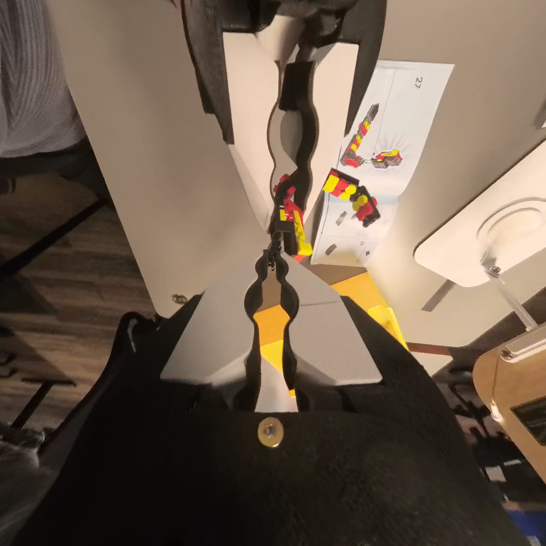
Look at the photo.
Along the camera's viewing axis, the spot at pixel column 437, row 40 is 218 mm out.
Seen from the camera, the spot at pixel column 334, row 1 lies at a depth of 97 mm.
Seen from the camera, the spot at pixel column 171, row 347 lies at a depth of 74 mm.
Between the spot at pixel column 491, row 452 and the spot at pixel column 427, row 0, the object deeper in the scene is the spot at pixel column 491, row 452.
